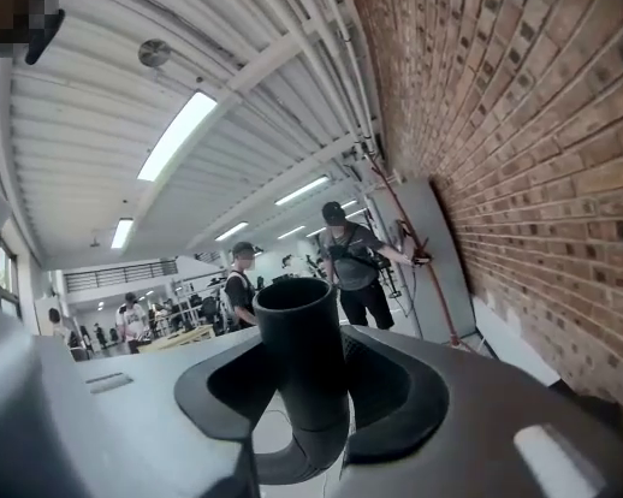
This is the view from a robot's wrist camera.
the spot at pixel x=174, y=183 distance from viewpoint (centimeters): 215.6
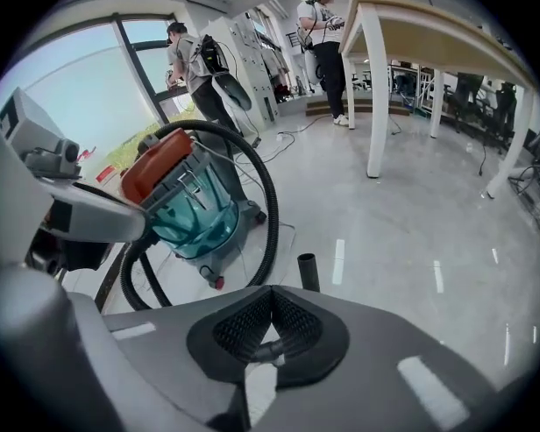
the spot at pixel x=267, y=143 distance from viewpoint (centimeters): 128.6
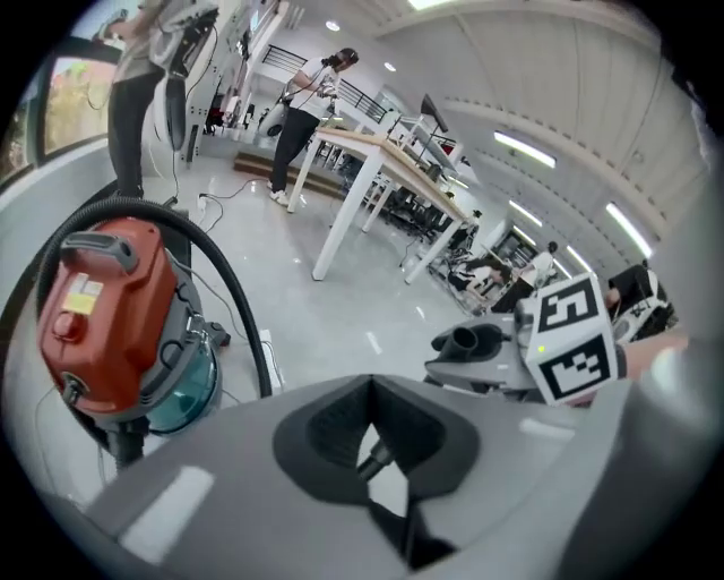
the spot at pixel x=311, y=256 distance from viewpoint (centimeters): 107.5
